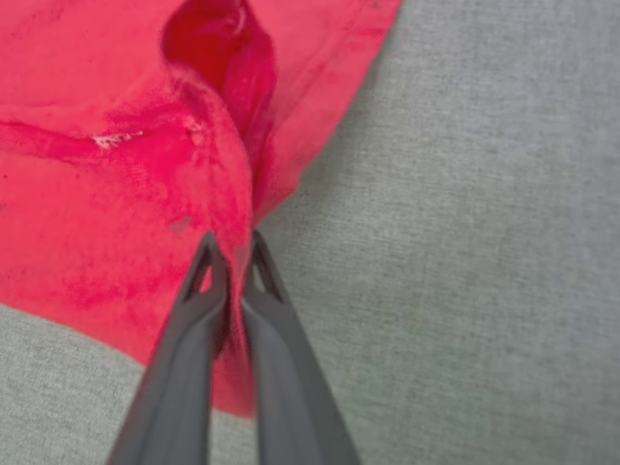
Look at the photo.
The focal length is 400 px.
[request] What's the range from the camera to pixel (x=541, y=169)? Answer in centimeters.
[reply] ~15.9 cm
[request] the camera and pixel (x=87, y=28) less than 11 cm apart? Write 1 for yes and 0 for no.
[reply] 0
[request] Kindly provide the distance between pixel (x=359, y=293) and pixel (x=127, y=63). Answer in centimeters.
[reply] ~13.8 cm
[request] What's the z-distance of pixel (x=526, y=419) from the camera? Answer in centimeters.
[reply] ~14.7 cm
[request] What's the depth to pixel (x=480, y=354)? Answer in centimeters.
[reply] ~14.9 cm
